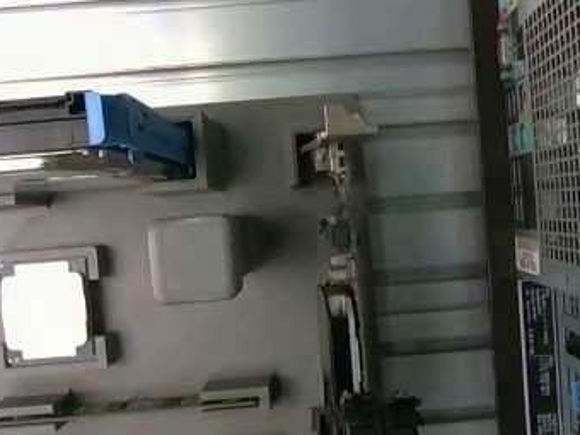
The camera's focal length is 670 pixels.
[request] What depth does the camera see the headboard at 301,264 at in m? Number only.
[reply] Not found.
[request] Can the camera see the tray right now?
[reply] Yes.
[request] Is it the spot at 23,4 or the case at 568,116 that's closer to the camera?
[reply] case at 568,116
